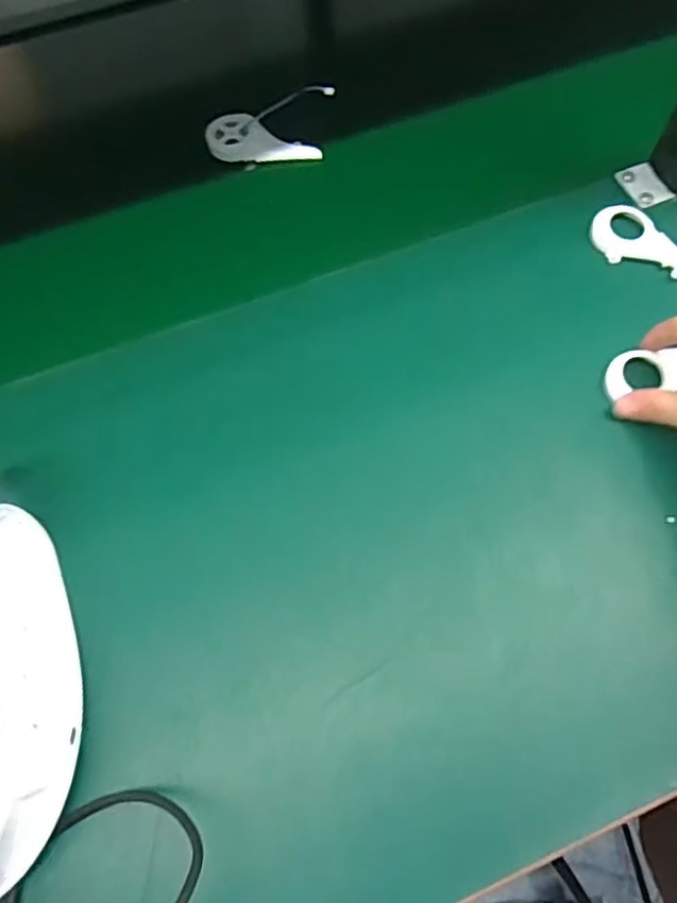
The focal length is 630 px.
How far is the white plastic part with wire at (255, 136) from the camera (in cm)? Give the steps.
Opposite edges: (207, 148), (335, 89)
True size ≈ 11.9 cm
Size in pixels = √((335 − 207)² + (148 − 89)²) = 141 px
Distance from the camera = focal length × true size ÷ size in pixels = 630 × 11.9 ÷ 141 = 53.2 cm
